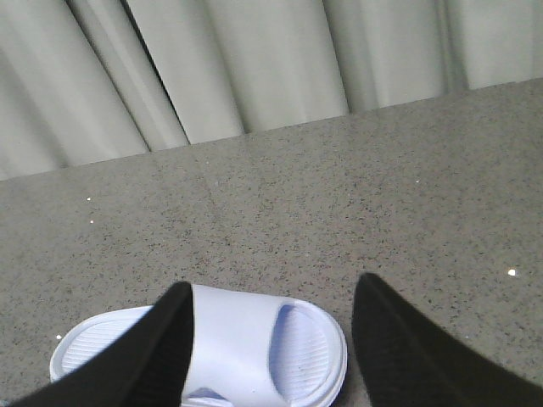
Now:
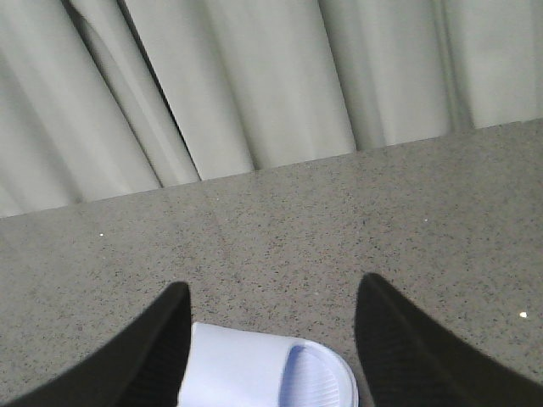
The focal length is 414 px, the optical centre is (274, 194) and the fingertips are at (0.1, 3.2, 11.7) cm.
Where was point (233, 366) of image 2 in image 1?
[223, 325]
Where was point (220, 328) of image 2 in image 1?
[211, 289]
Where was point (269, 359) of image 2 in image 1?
[259, 318]
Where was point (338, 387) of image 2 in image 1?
[327, 344]
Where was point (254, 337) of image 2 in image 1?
[245, 297]
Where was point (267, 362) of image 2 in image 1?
[257, 322]
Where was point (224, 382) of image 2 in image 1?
[214, 341]
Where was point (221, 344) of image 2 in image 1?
[210, 304]
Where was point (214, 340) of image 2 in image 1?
[205, 301]
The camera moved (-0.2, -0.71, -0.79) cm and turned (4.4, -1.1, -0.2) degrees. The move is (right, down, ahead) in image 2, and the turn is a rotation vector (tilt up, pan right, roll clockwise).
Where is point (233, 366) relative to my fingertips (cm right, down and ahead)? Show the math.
Same point in image 1: (223, 325)
Lens distortion: small
Corrected for the turn = (223, 325) rotated by (-4.4, 1.1, 0.2) degrees = (229, 360)
Shift in y = 360 - 366 = -6 px, too small to triangulate
Estimated depth: about 29.4 cm
Right of the camera = (x - centre x) * depth / focal length = (233 - 274) * 29.4 / 414 = -2.9 cm
Down from the camera = (y - centre y) * depth / focal length = (366 - 194) * 29.4 / 414 = 12.2 cm
From the fingertips = (right, down, depth) - fingertips = (-2.9, 12.2, 29.4) - (0.1, 3.2, 11.7) = (-3.0, 9.0, 17.7) cm
Between the fingers? no
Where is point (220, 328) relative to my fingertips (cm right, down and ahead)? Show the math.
Same point in image 1: (211, 289)
Lens distortion: small
Corrected for the turn = (211, 289) rotated by (-4.4, 1.1, 0.2) degrees = (217, 323)
Shift in y = 323 - 328 = -5 px, too small to triangulate
Estimated depth: about 33.1 cm
Right of the camera = (x - centre x) * depth / focal length = (220 - 274) * 33.1 / 414 = -4.3 cm
Down from the camera = (y - centre y) * depth / focal length = (328 - 194) * 33.1 / 414 = 10.7 cm
From the fingertips = (right, down, depth) - fingertips = (-4.3, 10.7, 33.1) - (0.1, 3.2, 11.7) = (-4.4, 7.5, 21.4) cm
Between the fingers? no
